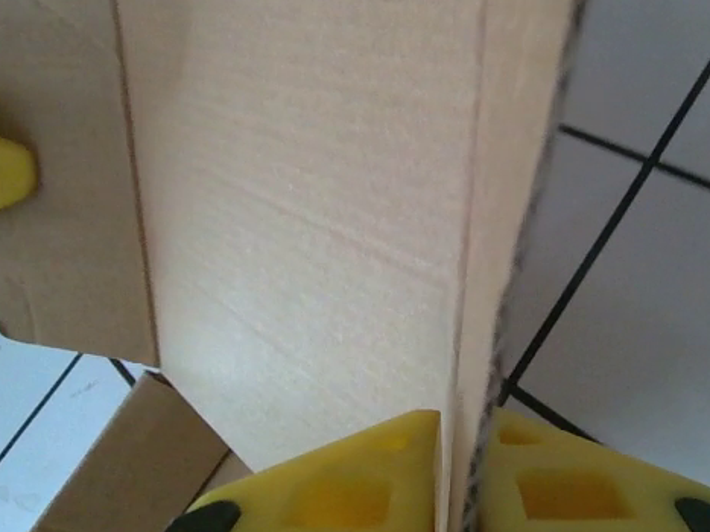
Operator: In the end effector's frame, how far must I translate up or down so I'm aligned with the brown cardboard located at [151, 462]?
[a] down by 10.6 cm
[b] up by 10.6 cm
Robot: [a] down by 10.6 cm
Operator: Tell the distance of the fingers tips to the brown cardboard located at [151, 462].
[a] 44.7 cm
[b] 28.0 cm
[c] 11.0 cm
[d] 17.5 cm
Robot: [d] 17.5 cm
